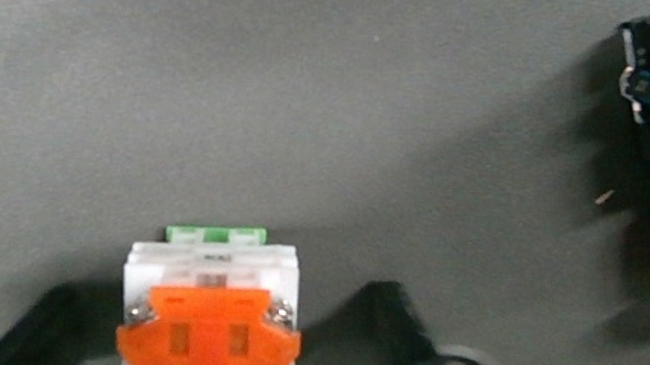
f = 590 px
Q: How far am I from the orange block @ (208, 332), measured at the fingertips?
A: ~4.8 cm
